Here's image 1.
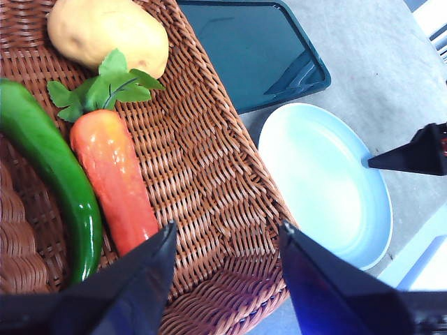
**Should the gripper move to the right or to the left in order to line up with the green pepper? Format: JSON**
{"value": "left"}

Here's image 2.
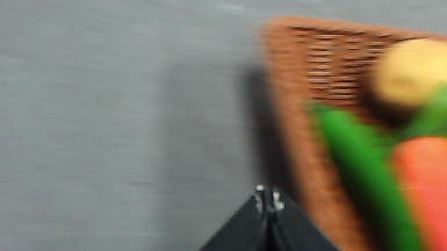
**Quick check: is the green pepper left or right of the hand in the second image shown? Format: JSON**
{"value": "right"}

